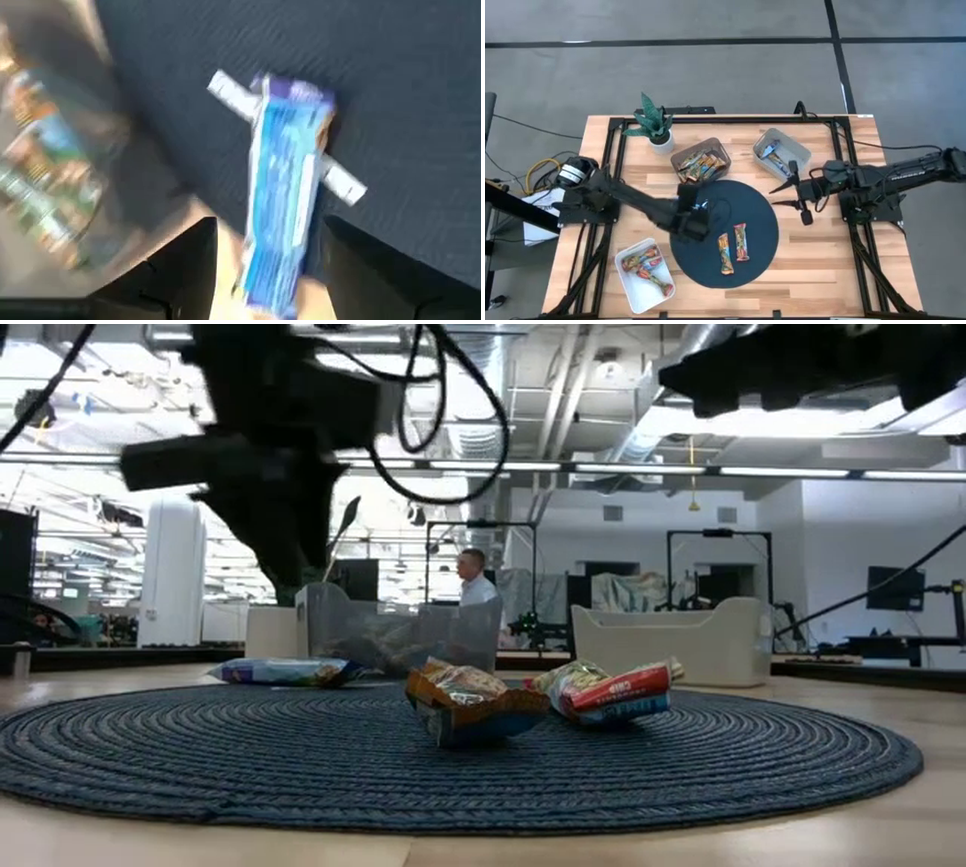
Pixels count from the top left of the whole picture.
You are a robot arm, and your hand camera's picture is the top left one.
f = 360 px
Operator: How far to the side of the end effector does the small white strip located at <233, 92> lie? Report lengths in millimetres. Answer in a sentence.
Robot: The left/right gap between the gripper fingers and the small white strip located at <233, 92> measures 13 millimetres to the left.
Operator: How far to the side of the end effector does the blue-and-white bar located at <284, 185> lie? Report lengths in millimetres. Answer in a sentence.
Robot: The left/right gap between the gripper fingers and the blue-and-white bar located at <284, 185> measures 12 millimetres to the right.
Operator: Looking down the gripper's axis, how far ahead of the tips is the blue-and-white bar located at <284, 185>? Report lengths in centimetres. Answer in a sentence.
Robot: Depth-wise, along the approach, the blue-and-white bar located at <284, 185> lies in front of the fingers by 6.0 centimetres.
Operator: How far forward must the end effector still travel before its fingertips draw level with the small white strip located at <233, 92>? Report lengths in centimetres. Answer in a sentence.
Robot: Ignoring sideways offset, the small white strip located at <233, 92> is ahead of the fingertips along the gripper's axis by 9.5 centimetres.
